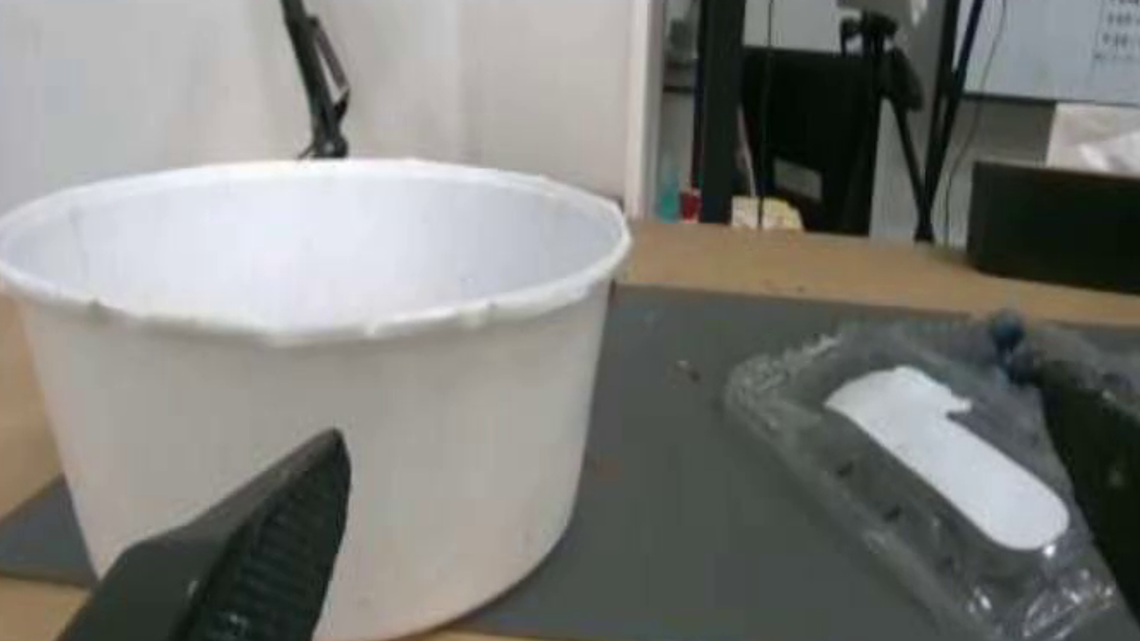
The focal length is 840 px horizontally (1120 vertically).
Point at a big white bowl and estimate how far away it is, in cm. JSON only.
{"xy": [313, 366], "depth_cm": 22.6}
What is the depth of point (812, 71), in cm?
255.2
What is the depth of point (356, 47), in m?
0.871
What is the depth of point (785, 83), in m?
2.631
